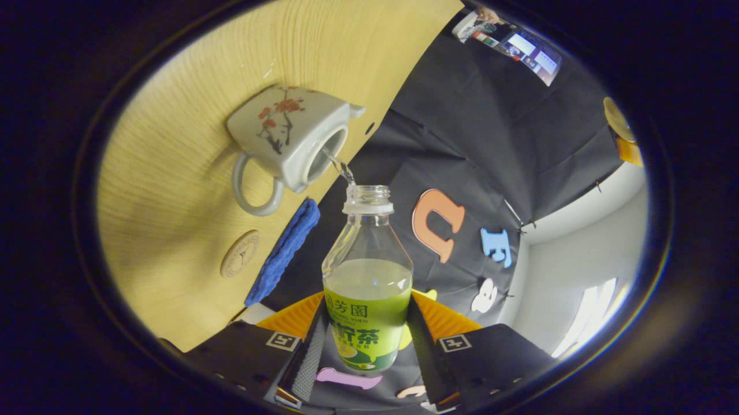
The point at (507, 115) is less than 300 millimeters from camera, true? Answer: No.
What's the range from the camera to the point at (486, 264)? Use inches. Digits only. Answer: 36.0
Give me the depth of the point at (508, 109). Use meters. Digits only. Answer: 0.606
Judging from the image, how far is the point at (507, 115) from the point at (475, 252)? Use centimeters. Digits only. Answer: 87.2
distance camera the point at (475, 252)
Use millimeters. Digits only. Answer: 900
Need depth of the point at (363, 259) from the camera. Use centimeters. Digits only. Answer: 11.0
